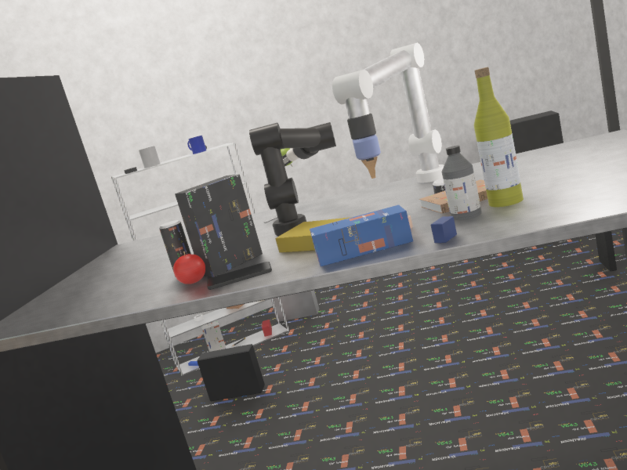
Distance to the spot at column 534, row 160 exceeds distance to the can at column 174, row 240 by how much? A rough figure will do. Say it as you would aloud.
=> One foot
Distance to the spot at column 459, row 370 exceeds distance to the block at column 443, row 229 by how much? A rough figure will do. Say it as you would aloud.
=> Five feet
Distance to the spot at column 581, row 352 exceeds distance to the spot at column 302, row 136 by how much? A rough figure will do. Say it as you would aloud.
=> Three feet
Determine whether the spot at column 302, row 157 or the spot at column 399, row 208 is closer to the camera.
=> The spot at column 399, row 208
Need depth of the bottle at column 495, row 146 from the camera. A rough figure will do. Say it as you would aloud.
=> Four feet
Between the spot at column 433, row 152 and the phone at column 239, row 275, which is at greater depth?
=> The spot at column 433, row 152
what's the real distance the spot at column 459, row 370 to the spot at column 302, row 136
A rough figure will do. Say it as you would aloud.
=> Five feet
